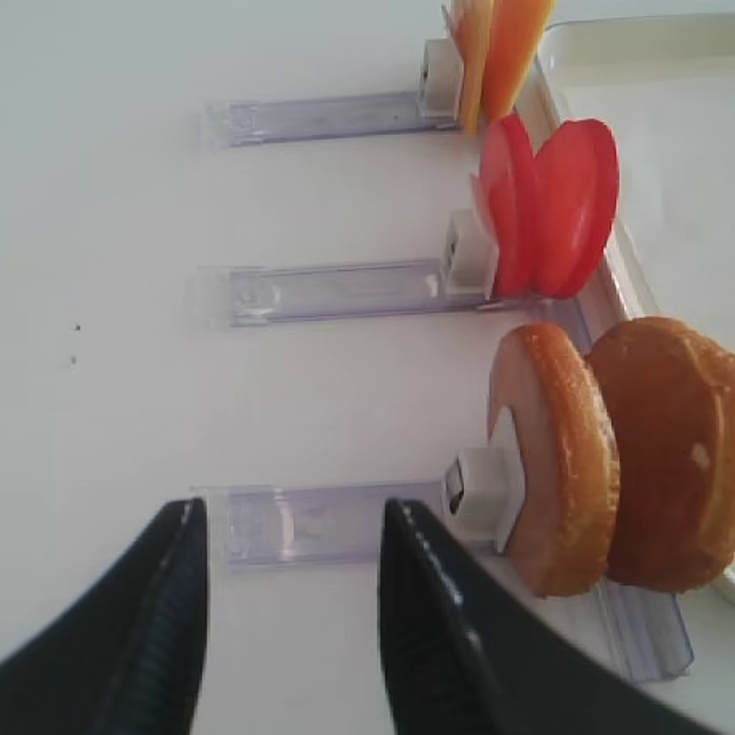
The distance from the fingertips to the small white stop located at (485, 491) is 18.5 cm.
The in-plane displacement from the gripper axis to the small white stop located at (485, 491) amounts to 7.3 cm right and 8.4 cm down.
